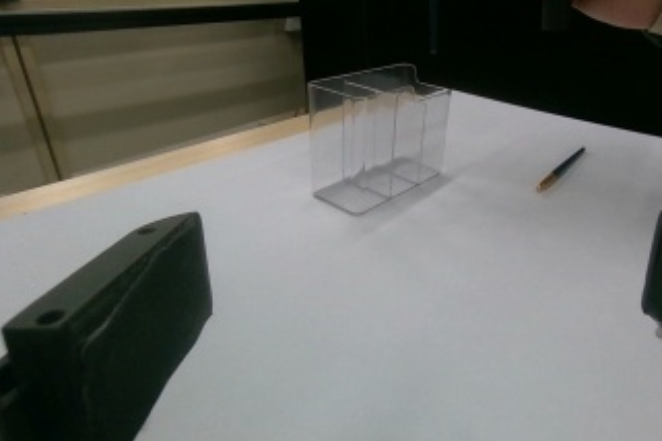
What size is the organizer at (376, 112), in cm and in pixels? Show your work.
Physical span ~ 12.3 cm
Edge pixels: (378, 69), (384, 201)
Span in the image = sqrt((384 - 378)**2 + (201 - 69)**2) = 132 px
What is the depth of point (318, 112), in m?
0.350
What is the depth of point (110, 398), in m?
0.062
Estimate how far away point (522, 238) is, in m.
0.351
